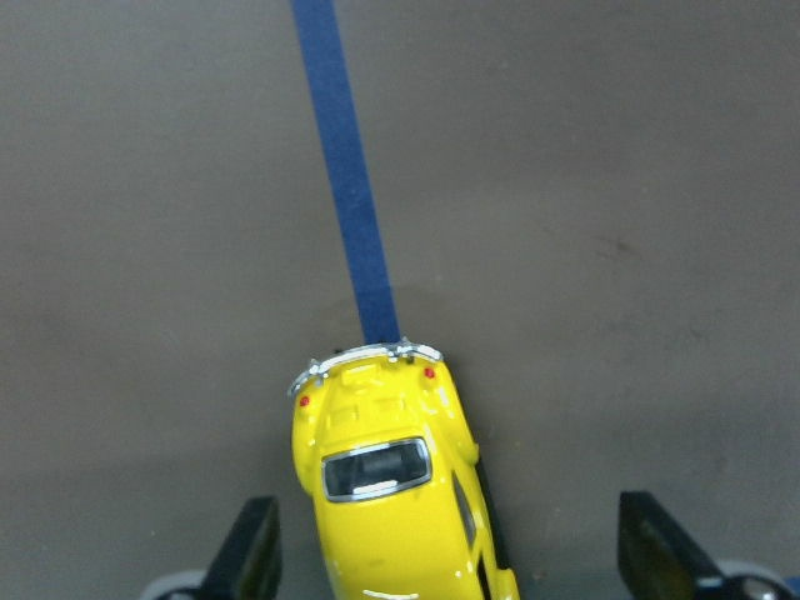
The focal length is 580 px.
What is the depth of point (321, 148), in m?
0.149
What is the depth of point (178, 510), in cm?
17.9
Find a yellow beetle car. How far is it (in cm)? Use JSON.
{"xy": [384, 449], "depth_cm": 13.5}
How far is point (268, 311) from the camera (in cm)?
16.1
